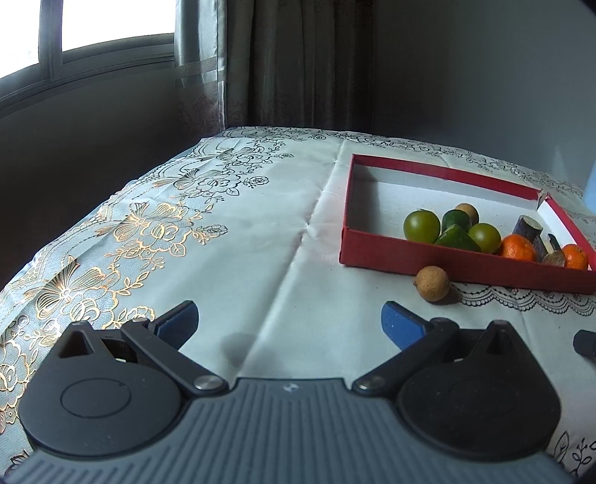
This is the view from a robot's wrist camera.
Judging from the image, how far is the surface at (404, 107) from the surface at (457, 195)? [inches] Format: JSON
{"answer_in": 38.5}
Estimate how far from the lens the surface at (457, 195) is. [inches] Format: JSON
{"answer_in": 12.6}
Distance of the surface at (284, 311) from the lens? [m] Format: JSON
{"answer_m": 0.179}
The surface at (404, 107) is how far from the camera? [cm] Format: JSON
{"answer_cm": 108.9}
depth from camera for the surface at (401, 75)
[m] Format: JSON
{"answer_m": 1.024}
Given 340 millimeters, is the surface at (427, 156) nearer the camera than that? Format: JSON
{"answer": false}
